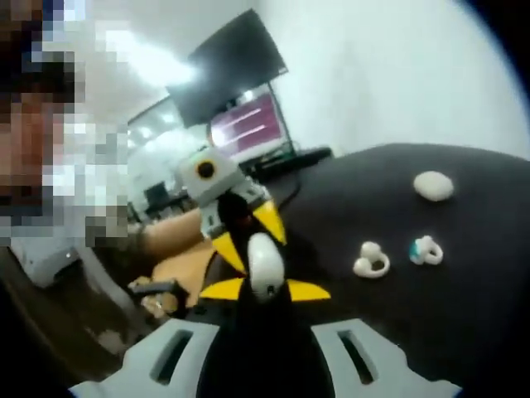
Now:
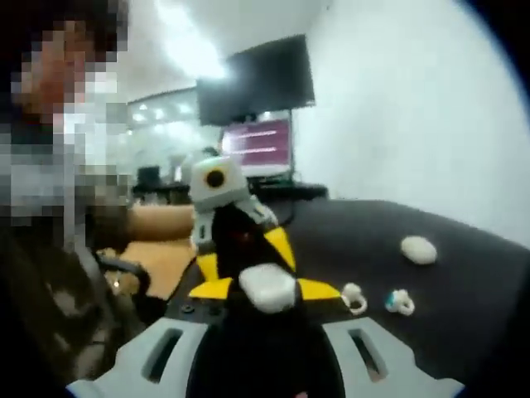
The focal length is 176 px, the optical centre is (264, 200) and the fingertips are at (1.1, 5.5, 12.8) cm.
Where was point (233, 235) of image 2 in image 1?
[238, 221]
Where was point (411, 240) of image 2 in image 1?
[423, 177]
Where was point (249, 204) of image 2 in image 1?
[243, 186]
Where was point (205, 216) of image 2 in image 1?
[210, 208]
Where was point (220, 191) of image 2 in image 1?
[214, 181]
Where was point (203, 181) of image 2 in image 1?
[195, 177]
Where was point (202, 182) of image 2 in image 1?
[194, 178]
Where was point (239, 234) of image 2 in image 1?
[242, 218]
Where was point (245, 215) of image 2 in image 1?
[240, 197]
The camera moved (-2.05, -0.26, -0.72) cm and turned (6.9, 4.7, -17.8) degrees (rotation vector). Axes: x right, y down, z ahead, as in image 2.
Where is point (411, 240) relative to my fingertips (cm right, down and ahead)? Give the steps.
Same point in image 1: (423, 177)
Lens distortion: noticeable, but triangulation still works here
Without the rotation = (423, 177) rotated by (-6.9, -4.7, 17.8) degrees = (396, 243)
Parallax in x = 396 - 411 = -15 px
Pixels from centre = 396 - 264 = 132 px
Depth = (focal length * move right - pixels from centre * move ahead) / parallax = (176 * (-2.05) - 132 * (-0.72)) / (-15) = (-360.8 - (-95.04)) / (-15) = -265.76 / (-15) = 17.7 cm
Right of the camera ≈ 20.4 cm
Down from the camera ≈ 5.6 cm
From the fingertips = (right, down, depth) - fingertips = (20.4, 5.6, 17.7) - (1.1, 5.5, 12.8) = (19.3, 0.1, 4.9) cm
Would the fingertips close on that exact spot? no
